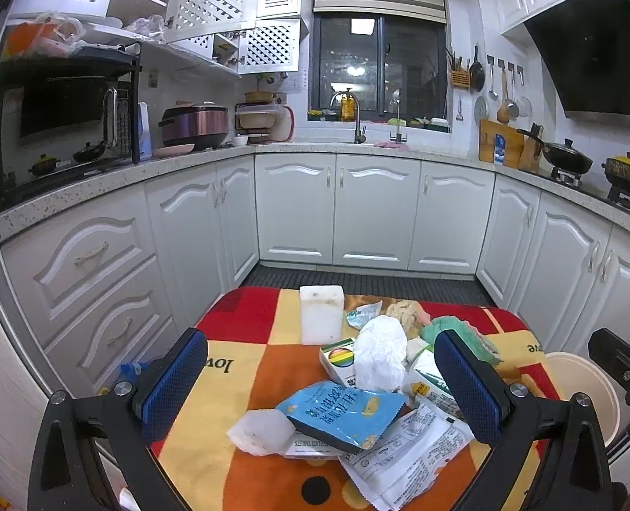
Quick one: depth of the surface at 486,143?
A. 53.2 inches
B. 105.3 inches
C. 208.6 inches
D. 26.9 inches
A.
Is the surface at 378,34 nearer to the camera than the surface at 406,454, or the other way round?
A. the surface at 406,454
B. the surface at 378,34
A.
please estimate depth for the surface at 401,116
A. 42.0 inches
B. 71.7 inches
B.
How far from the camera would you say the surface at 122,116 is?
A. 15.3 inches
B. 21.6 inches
B.
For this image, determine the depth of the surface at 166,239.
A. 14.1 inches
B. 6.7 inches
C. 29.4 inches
C.
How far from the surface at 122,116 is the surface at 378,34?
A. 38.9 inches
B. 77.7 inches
B.
